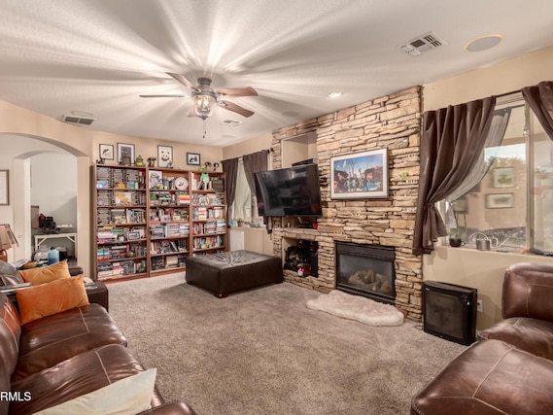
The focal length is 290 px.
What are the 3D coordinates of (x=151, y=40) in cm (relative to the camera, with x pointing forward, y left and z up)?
(227, 99, 132)

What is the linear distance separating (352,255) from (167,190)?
382 centimetres

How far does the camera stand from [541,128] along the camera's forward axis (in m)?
2.66

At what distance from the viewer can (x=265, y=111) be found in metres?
4.13

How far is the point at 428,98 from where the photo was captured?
3.25 metres

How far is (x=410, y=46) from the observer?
2438 mm

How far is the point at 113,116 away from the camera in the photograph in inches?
166

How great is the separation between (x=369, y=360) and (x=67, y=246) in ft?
26.4

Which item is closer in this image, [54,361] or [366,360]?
[54,361]

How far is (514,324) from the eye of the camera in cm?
203

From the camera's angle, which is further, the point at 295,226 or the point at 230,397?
the point at 295,226

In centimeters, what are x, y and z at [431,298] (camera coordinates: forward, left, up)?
(299, -159, -94)

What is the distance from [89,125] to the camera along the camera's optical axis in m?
4.73

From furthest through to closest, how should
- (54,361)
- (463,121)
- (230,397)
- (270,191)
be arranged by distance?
(270,191) > (463,121) > (230,397) > (54,361)

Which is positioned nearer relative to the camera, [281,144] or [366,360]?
[366,360]

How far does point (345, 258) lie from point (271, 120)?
2.41 m

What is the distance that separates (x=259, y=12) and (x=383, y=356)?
2.91 meters

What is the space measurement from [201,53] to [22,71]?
1.81 metres

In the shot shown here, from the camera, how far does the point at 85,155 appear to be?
4975 millimetres

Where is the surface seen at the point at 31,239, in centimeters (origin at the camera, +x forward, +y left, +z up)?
(685, 587, -77)

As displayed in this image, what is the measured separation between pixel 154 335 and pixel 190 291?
1525 mm

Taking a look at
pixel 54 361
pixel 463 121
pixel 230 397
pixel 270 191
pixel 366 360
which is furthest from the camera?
pixel 270 191

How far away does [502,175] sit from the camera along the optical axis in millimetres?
2897
